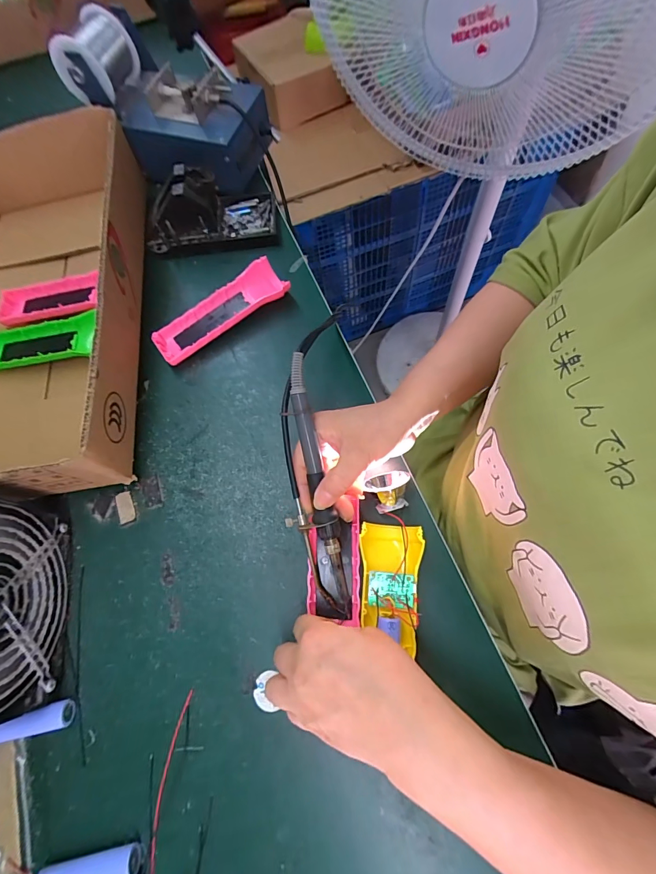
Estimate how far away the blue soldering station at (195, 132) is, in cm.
46.6
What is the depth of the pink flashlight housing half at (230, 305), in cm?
41.2
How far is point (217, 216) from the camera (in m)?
0.406
